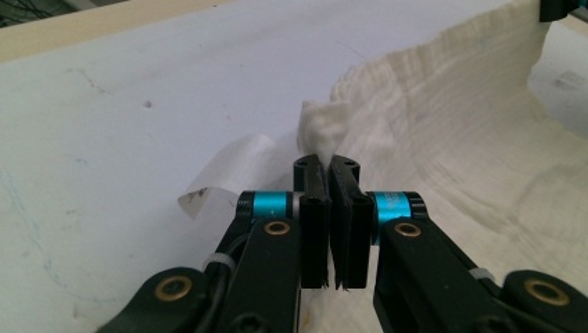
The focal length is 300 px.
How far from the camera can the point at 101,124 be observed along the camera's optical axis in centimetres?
20.1

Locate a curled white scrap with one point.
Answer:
(222, 181)

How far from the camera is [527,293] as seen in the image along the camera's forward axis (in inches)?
2.14

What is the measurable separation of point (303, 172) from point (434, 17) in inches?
14.49

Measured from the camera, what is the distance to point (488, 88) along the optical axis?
0.765 ft

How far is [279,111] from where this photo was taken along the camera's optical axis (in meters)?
0.233

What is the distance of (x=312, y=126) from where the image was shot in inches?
4.86

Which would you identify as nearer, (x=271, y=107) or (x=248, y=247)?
(x=248, y=247)

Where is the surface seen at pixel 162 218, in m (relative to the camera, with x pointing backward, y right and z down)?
(-0.171, -0.075, 0.030)

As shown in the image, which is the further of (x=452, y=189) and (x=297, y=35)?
(x=297, y=35)

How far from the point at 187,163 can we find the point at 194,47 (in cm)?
12.2

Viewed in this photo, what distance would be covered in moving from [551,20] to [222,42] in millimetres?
259

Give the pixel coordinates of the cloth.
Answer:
(444, 117)

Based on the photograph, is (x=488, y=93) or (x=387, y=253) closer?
(x=387, y=253)

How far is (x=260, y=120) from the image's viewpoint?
22.5 cm

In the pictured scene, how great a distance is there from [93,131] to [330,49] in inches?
8.38

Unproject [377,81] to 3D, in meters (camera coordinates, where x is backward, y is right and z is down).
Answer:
(-0.182, 0.051, -0.052)

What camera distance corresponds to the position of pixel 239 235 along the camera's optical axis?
3.05 inches

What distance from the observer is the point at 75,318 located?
13.8 cm
